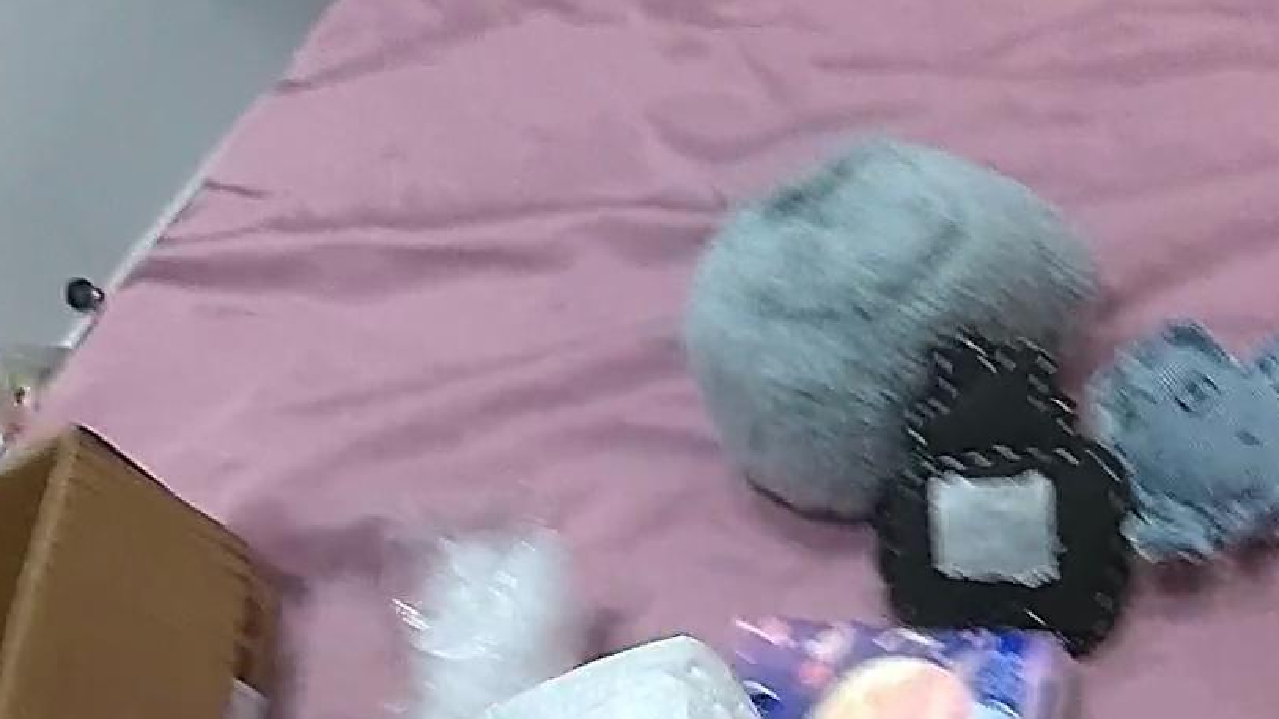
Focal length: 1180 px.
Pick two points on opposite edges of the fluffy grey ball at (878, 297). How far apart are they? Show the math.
Actual span ≈ 9.3 cm
Edge pixels: (719, 434), (1013, 183)
Span in pixels = √((1013 - 719)² + (434 - 183)²) = 387 px
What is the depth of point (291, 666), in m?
0.362
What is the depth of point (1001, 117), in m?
0.351
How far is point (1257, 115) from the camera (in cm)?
30.2
